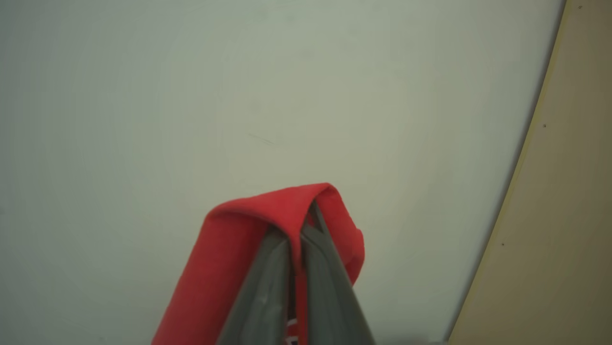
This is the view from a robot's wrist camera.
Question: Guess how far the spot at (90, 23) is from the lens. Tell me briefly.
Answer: Its depth is about 33.3cm.

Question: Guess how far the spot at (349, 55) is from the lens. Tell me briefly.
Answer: Its depth is about 43.5cm.

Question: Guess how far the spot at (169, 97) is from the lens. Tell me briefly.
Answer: Its depth is about 39.7cm.

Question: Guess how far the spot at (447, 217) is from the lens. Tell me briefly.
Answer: Its depth is about 60.1cm.

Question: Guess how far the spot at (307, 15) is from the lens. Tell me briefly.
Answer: Its depth is about 40.2cm.

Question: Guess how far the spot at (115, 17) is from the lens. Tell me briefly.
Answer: Its depth is about 34.1cm.

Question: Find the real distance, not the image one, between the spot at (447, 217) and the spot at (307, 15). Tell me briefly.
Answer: Approximately 56.8cm.

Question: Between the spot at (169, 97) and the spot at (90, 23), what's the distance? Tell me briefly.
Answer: Around 15.3cm.

